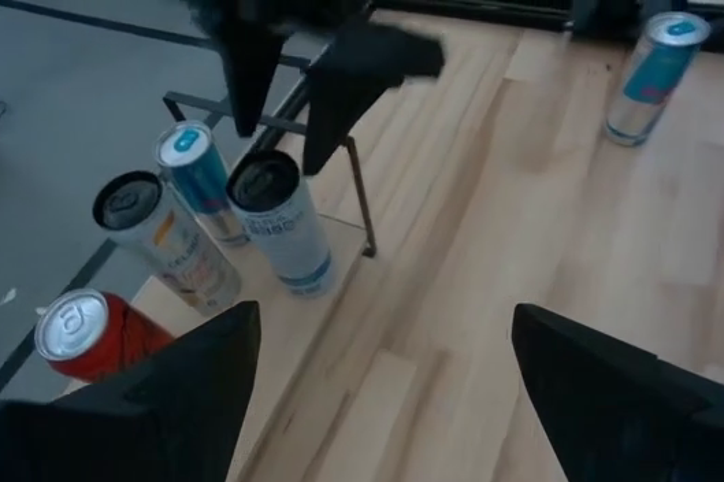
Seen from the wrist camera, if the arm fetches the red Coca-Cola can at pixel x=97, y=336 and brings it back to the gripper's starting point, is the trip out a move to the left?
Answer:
Yes
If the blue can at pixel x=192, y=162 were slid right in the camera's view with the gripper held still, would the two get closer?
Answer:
Yes
